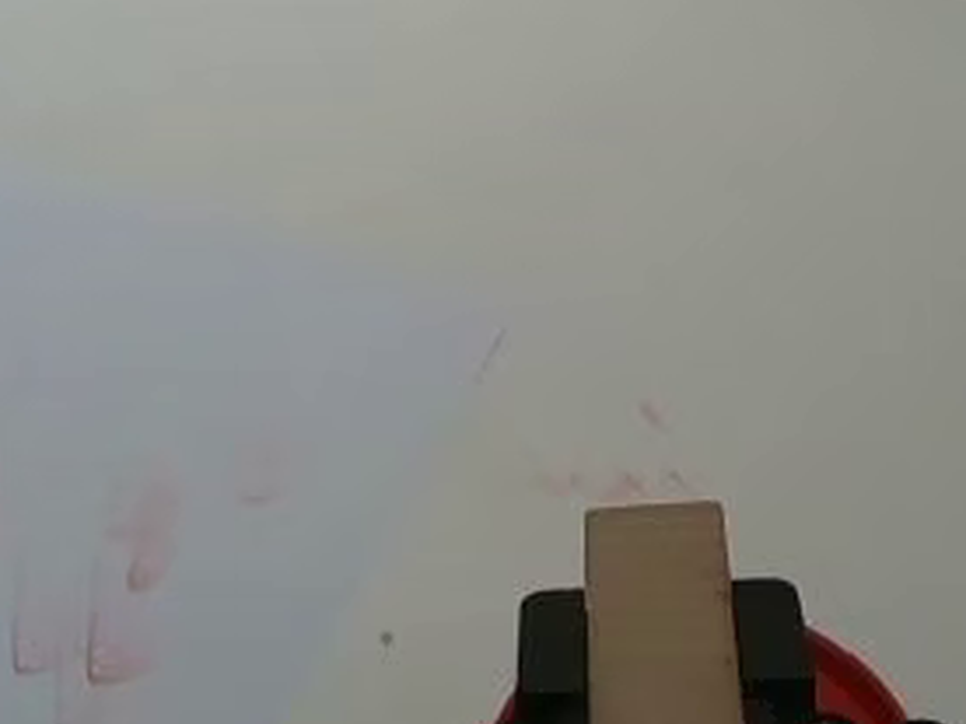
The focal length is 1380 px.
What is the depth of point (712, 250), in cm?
31.0
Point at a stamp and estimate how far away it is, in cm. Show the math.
Location: (659, 704)
Opposite edges: (590, 710), (741, 703)
Span in the image = √((741 − 590)² + (710 − 703)²) = 151 px
Real span ≈ 1.6 cm
Distance = focal length × real span / span in the image = 1380 × 1.6 / 151 = 14.6 cm
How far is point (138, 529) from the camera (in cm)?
25.0
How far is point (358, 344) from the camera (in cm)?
28.6
